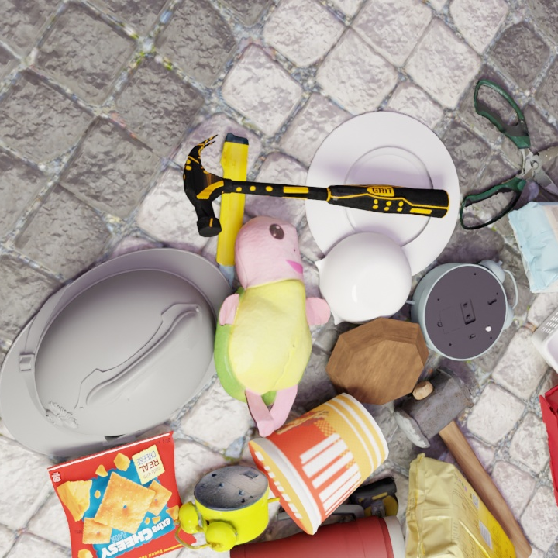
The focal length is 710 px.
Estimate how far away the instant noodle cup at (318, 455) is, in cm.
82.3
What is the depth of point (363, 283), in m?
0.817
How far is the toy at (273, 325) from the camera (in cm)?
77.1
